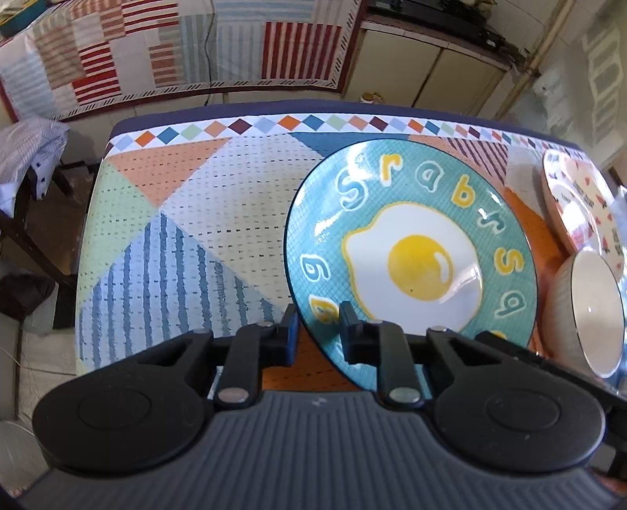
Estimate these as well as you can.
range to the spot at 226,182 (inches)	9
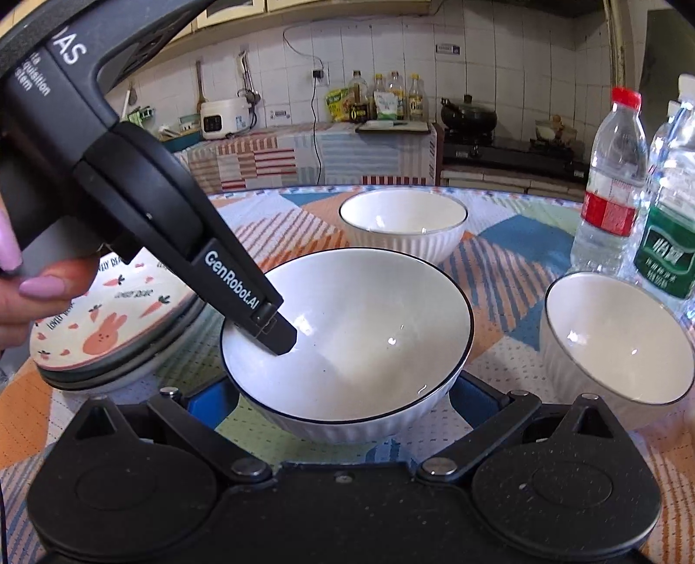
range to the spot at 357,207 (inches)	13
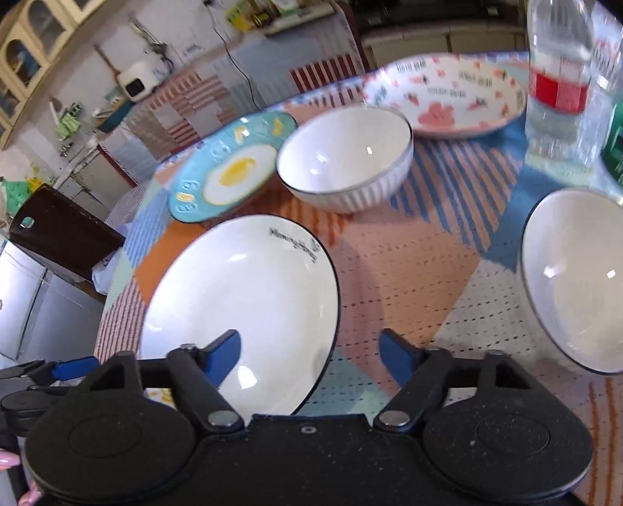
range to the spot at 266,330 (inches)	9
